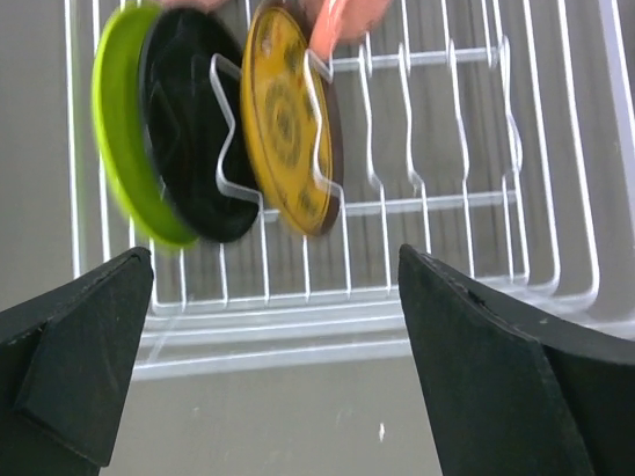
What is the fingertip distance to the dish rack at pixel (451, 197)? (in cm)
~25cm
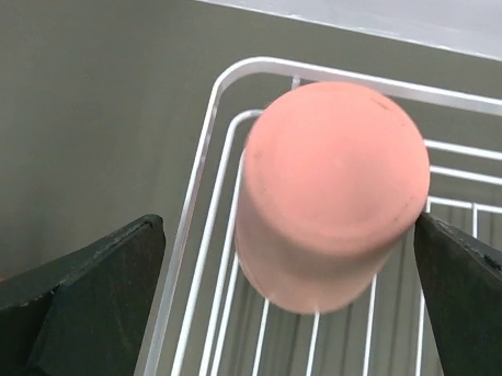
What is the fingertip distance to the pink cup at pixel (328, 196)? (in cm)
~3cm
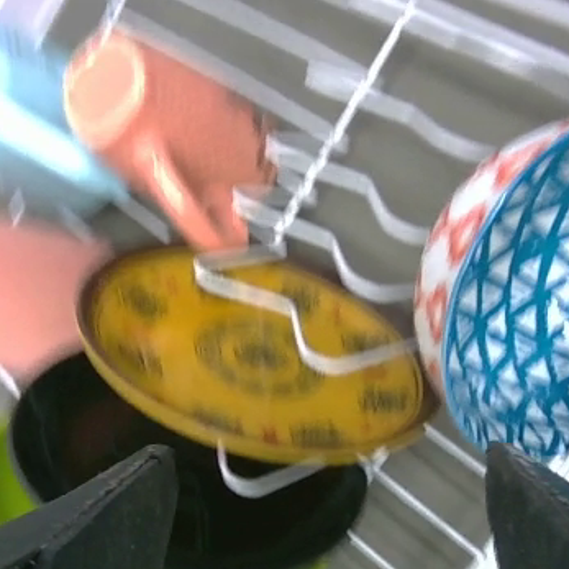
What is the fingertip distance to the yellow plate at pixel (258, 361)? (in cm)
~12cm
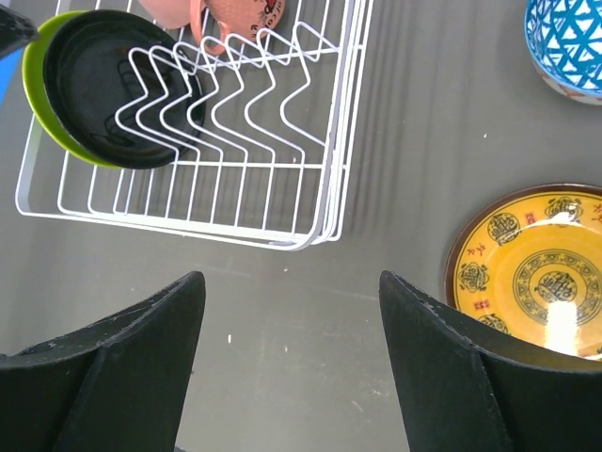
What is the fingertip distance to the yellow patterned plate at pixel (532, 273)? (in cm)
~21cm
